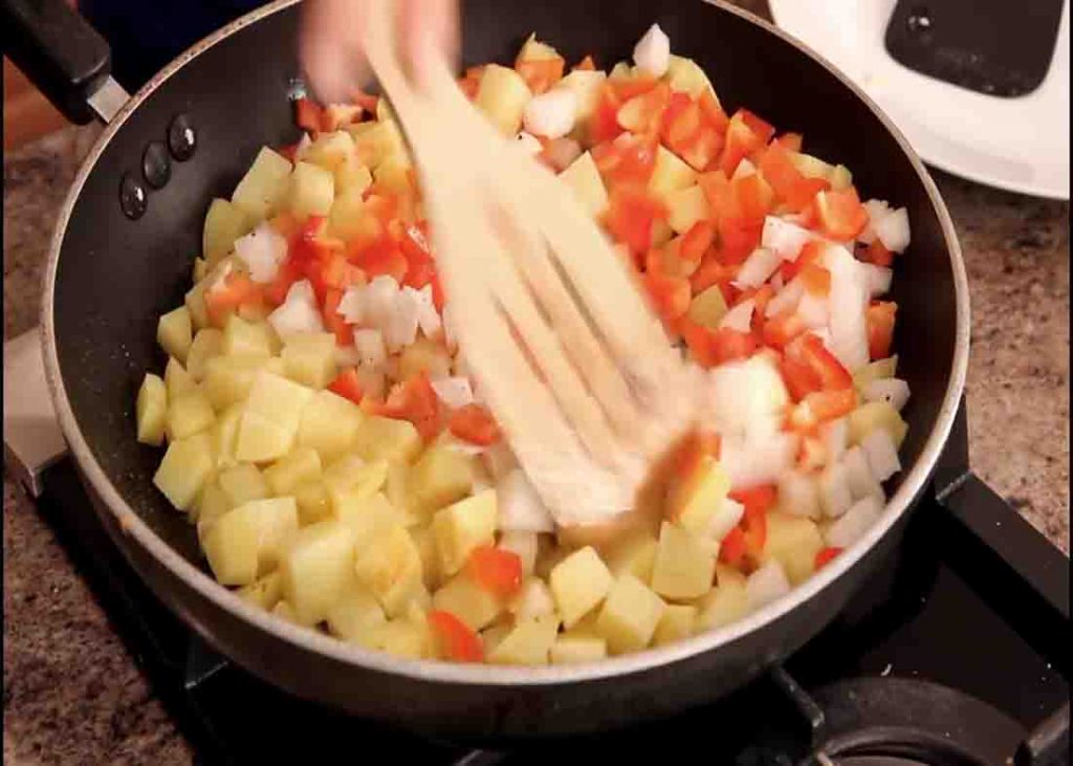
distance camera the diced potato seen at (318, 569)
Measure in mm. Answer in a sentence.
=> The diced potato seen at (318, 569) sits about 517 mm away.
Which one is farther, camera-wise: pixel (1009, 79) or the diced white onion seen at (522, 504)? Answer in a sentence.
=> That's pixel (1009, 79).
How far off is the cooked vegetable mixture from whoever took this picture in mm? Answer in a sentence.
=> The cooked vegetable mixture sits about 546 mm away.
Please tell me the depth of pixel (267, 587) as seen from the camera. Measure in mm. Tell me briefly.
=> Around 522 mm.
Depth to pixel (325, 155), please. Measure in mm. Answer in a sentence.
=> It's 611 mm away.
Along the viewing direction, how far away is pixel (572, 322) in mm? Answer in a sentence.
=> Its depth is about 560 mm.
